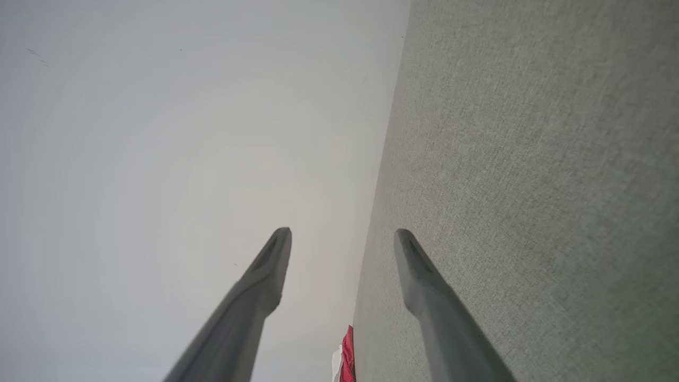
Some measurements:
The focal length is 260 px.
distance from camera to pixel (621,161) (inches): 3.7
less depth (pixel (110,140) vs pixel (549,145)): pixel (549,145)
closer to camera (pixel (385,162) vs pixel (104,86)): pixel (385,162)
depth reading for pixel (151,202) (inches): 23.9
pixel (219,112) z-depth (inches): 20.8
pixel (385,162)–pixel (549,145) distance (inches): 10.0
